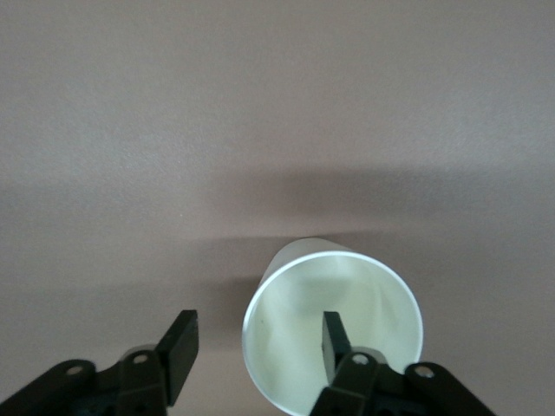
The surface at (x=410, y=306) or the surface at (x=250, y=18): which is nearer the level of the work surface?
surface at (x=250, y=18)
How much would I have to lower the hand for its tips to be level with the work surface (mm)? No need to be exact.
58
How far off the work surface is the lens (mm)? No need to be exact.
214
